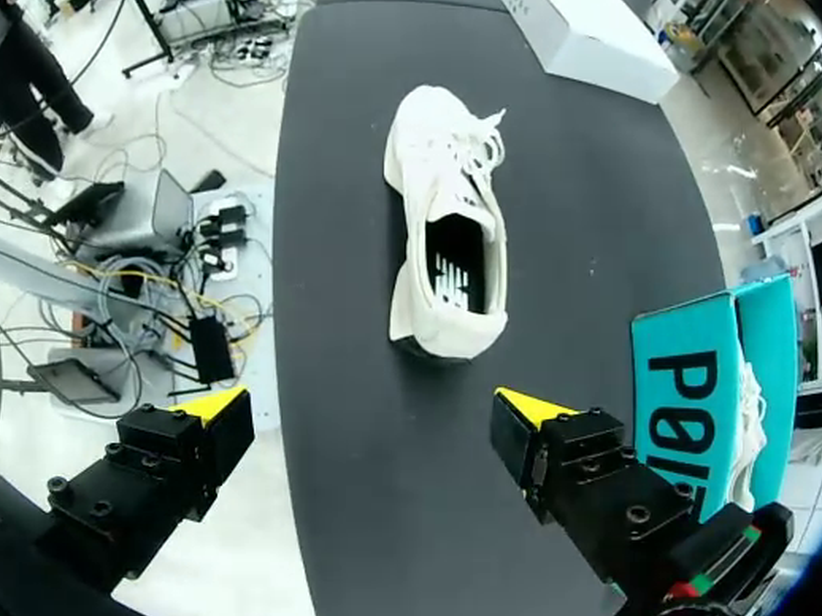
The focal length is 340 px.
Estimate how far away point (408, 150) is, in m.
0.276
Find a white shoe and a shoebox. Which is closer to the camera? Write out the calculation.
White shoe: pixel (443, 151), depth ≈ 25.9 cm
Shoebox: pixel (584, 35), depth ≈ 32.2 cm
Depths: 25.9 < 32.2
Answer: white shoe
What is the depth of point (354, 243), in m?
0.335
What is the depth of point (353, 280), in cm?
32.6
